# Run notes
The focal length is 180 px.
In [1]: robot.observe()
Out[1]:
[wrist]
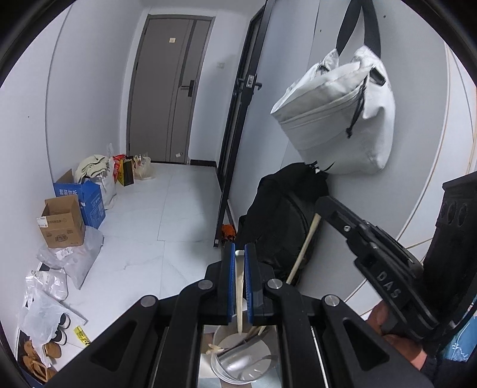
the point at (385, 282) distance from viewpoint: 69 mm
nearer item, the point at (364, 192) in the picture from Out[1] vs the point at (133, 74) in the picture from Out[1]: the point at (364, 192) in the picture from Out[1]
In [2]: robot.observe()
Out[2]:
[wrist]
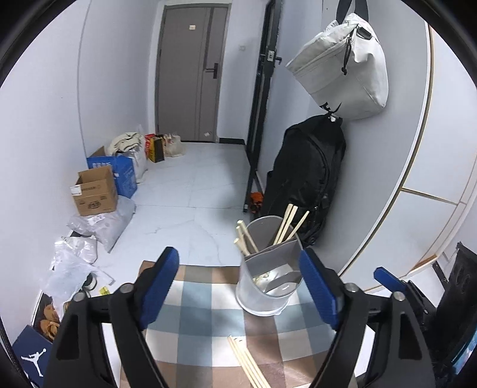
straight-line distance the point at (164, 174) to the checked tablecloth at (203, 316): 1455 mm
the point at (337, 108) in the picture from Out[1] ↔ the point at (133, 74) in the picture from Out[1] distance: 2343 mm
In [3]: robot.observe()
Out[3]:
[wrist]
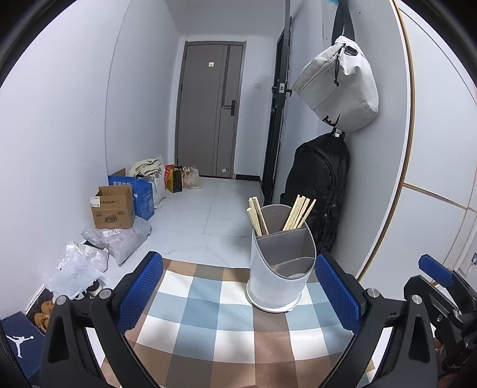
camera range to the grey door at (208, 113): 2228 mm
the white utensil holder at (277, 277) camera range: 255 mm
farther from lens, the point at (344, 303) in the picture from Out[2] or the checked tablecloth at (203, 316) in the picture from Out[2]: the checked tablecloth at (203, 316) in the picture from Out[2]
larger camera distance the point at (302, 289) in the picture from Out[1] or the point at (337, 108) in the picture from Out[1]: the point at (302, 289) in the picture from Out[1]
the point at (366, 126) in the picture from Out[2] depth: 350 mm
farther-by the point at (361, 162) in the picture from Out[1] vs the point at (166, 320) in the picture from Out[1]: 212 mm
